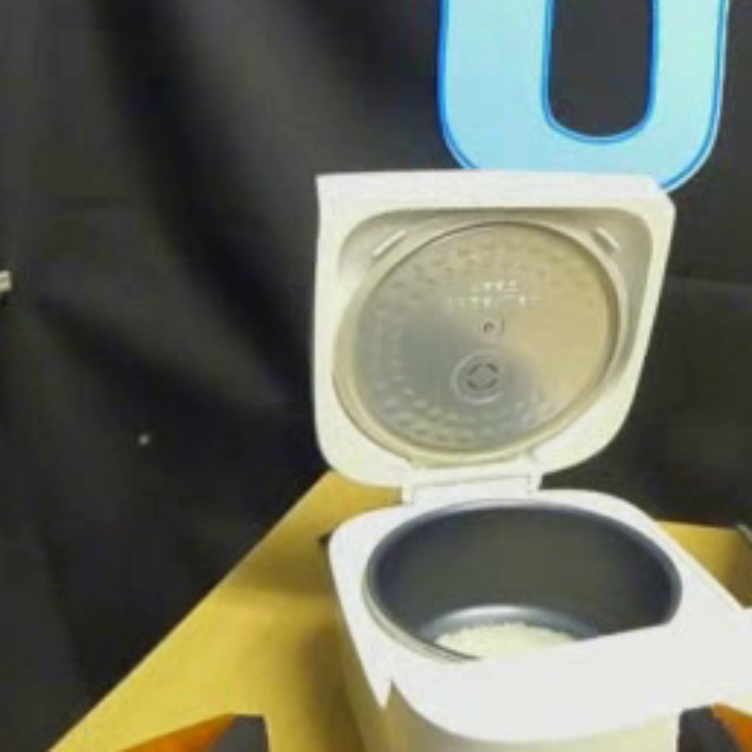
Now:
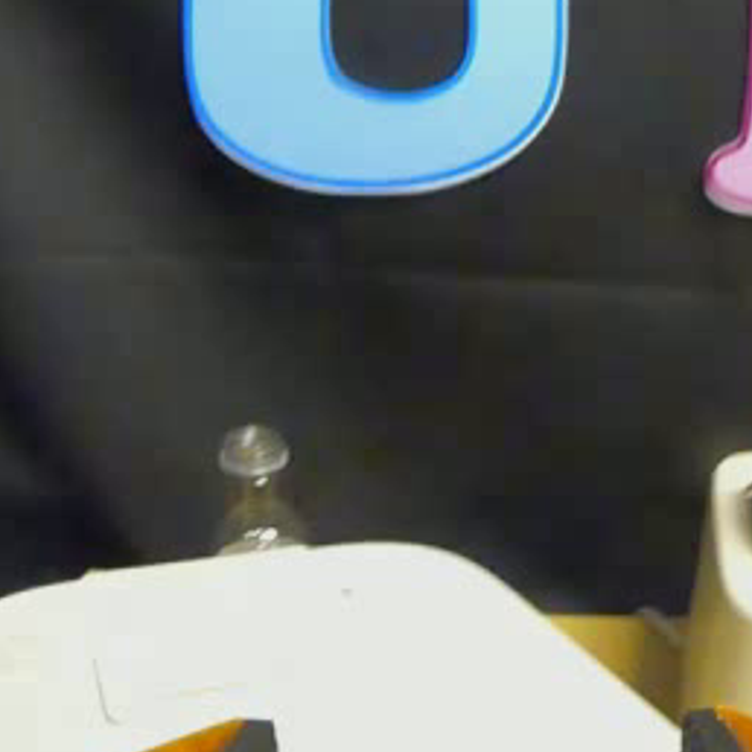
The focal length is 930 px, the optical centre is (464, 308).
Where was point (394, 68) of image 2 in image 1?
[593, 120]
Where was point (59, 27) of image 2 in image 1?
[339, 66]
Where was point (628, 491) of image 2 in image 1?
[738, 434]
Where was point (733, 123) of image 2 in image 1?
out of view
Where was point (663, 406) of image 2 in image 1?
out of view
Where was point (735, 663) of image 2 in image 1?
out of view
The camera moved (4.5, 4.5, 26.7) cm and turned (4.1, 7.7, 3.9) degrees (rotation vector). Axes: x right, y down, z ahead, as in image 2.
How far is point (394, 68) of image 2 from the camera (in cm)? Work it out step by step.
Same point in image 1: (593, 120)
Lens distortion: too large to triangulate
Depth ≈ 65.1 cm
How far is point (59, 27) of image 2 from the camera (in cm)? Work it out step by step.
Same point in image 1: (339, 66)
Lens distortion: too large to triangulate
Depth ≈ 64.7 cm
